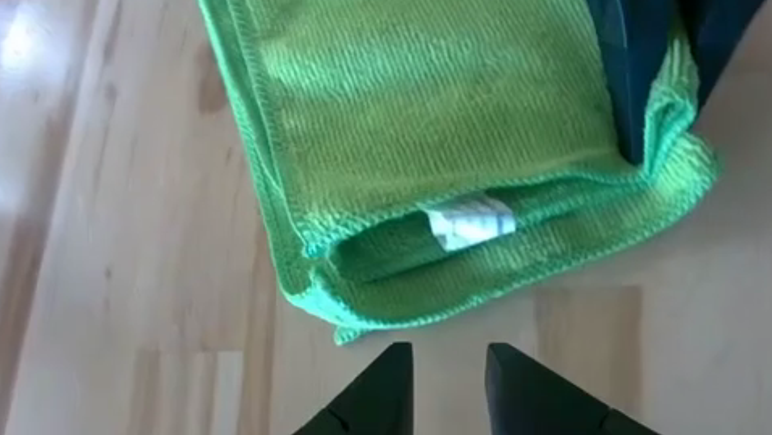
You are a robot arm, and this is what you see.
Input: wondering how long the small white label is
I need it in centimeters.
Output: Roughly 2.1 cm.
Input: Estimate how far from the lens the small white label is. I need it in centimeters.
Output: Roughly 13.9 cm.
Input: Could you tell me the width of the small white label (centimeters)?
Output: Roughly 1.3 cm.
